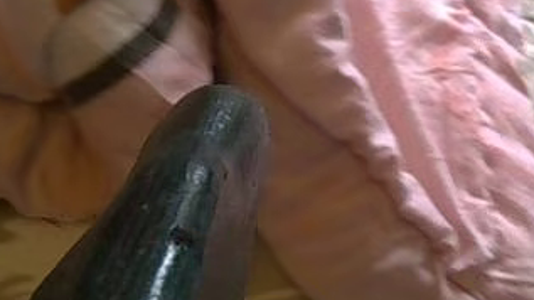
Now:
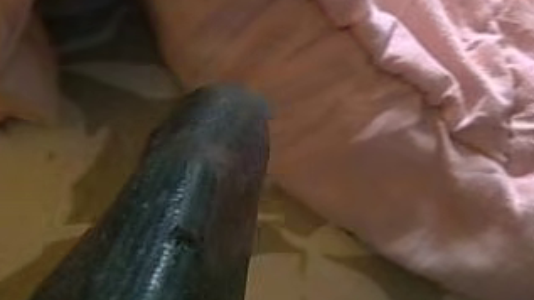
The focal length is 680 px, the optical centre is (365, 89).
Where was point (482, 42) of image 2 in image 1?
[476, 206]
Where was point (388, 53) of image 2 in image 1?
[407, 204]
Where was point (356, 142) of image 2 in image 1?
[375, 270]
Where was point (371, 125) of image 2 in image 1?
[388, 259]
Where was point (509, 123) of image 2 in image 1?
[490, 271]
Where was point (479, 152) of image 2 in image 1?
[465, 291]
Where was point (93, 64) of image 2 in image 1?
hidden
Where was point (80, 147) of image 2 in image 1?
hidden
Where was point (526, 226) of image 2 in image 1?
out of view
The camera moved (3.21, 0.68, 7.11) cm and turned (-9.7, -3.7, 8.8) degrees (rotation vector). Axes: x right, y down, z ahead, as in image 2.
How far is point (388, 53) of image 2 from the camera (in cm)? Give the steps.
In image 1: (407, 204)
Lens distortion: small
With the camera's turn undone = (407, 204) rotated by (9.7, 3.7, -8.8) degrees = (459, 78)
Parallax in x = 459 - 388 = 71 px
Pixels from centre = 459 - 365 = 94 px
Depth = (focal length × move right - pixels from centre × move ahead) / parallax = (680 × 3.21 - 94 × 7.11) / 71 = (2182.8 - 668.34) / 71 = 1514.46 / 71 = 21.3 cm
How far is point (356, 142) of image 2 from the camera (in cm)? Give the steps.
In image 1: (375, 270)
Lens distortion: small
With the camera's turn undone = (375, 270) rotated by (9.7, 3.7, -8.8) degrees = (436, 145)
Parallax in x = 436 - 356 = 80 px
Pixels from centre = 436 - 365 = 71 px
Depth = (focal length × move right - pixels from centre × move ahead) / parallax = (680 × 3.21 - 71 × 7.11) / 80 = (2182.8 - 504.81) / 80 = 1677.99 / 80 = 21.0 cm
